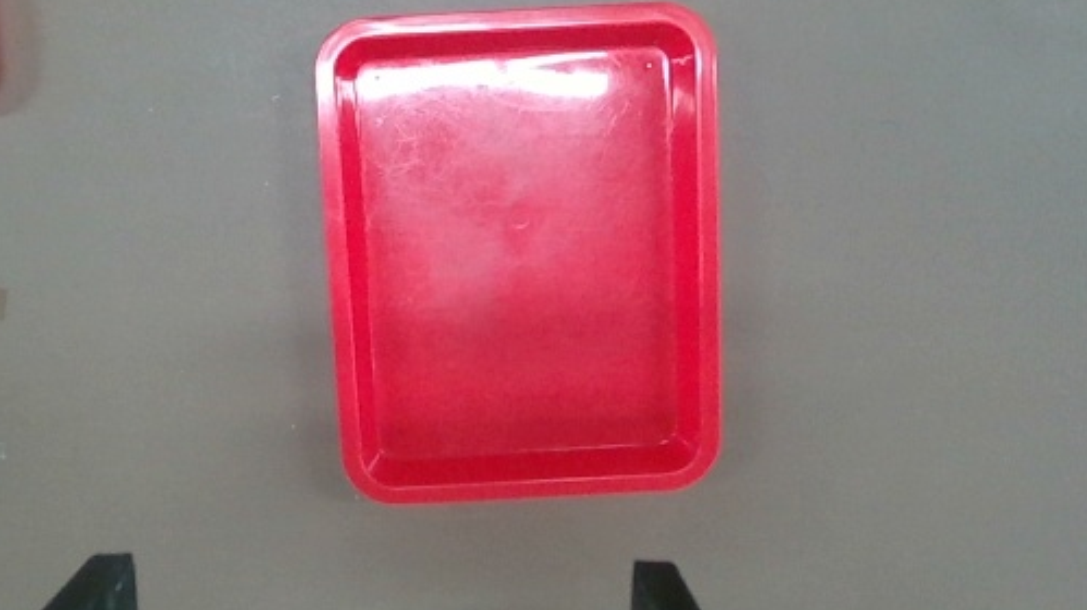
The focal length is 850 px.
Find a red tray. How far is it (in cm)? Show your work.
Location: (521, 157)
Edge pixels: (513, 11), (540, 496)
Apparent span = √((540 − 513)² + (496 − 11)²) = 486 px
Physical span ≈ 33.2 cm
Distance = focal length × physical span / apparent span = 850 × 33.2 / 486 = 58.1 cm
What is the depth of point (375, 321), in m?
0.61
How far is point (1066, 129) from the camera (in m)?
0.59
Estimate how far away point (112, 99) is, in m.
0.59
